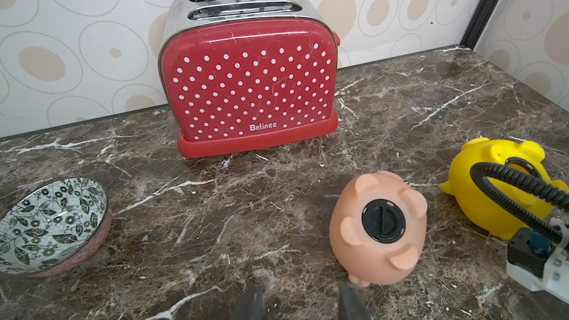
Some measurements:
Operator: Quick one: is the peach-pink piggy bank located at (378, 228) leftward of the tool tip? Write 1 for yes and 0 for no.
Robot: 0
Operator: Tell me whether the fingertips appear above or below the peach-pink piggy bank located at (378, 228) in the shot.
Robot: Below.
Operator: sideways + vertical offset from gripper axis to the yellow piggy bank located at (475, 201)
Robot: Right by 225 mm / down by 108 mm.
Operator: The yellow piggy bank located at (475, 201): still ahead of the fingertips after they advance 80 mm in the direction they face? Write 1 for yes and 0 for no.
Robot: 1
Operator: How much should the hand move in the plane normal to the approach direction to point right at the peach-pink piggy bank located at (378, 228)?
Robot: Right by 81 mm / down by 92 mm.
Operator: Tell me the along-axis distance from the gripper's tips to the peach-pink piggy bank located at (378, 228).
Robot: 141 mm.
